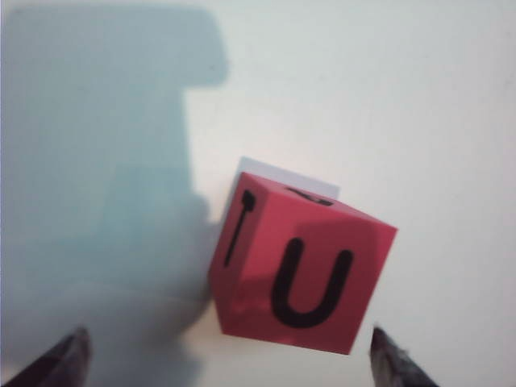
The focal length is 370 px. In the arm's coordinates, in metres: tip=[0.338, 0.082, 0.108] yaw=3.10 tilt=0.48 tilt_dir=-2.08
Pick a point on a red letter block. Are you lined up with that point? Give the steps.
Red letter block: pixel (298, 261)
Going straight down, the gripper lands at: (212, 272)
Gap right in the picture ≈ 0.027 m
Gap up in the picture ≈ 0.010 m
Picture right, in the arm's axes = (cos(yaw), sin(yaw)) = (cos(3.10), sin(3.10)) = (-0.999, 0.042)
Picture up, in the arm's axes = (-sin(yaw), cos(yaw)) = (-0.042, -0.999)
Move = gap right × picture right + gap up × picture up = 0.027 × (-0.999, 0.042) + 0.010 × (-0.042, -0.999) = (-0.027, -0.009) m
Target = tip + move = (0.338, 0.082) + (-0.027, -0.009) = (0.311, 0.073) m
Length of the move = √((-0.027)² + (-0.009)²) = 0.028 m
Lined up (within 0.02 m)? 0.028 ≥ 0.02, so no
